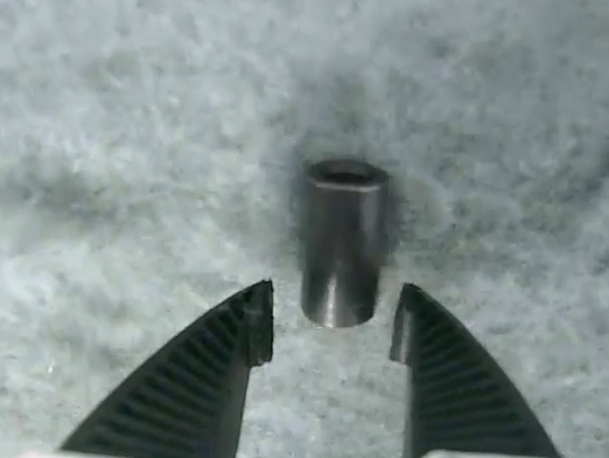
the short dark cylindrical sleeve at pixel column 347, row 244 observed depth (inches) = 4.3
the spot at pixel column 404, row 191 camera distance (inches) = 4.8
the spot at pixel column 156, row 404 depth (from camera) (inches) = 3.5
